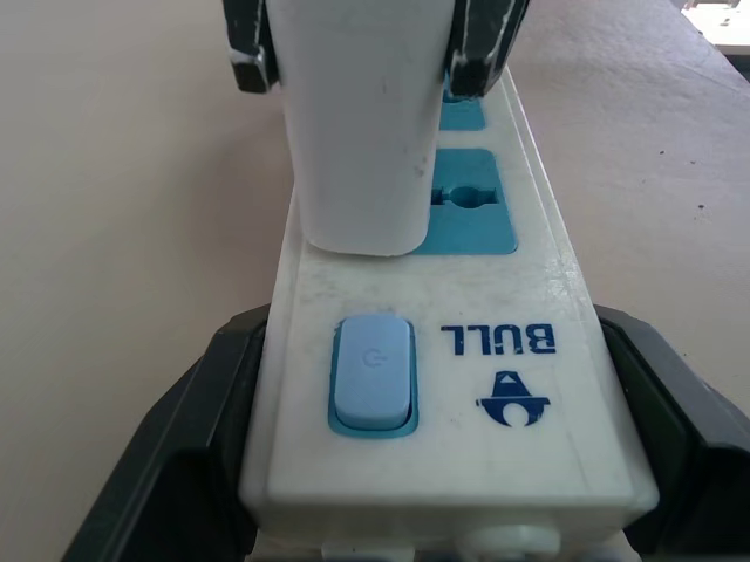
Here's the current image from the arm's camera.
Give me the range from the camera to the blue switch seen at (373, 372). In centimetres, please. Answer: 7.0 centimetres or so.
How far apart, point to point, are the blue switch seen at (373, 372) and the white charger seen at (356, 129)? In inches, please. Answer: It comes to 1.4 inches.
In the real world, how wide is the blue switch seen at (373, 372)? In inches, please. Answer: Just about 0.5 inches.
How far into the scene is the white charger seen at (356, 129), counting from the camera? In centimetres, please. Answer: 6.9 centimetres.
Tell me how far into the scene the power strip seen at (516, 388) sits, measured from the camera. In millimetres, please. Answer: 71 millimetres or so.
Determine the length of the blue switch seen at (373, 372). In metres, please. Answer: 0.019 metres end to end.
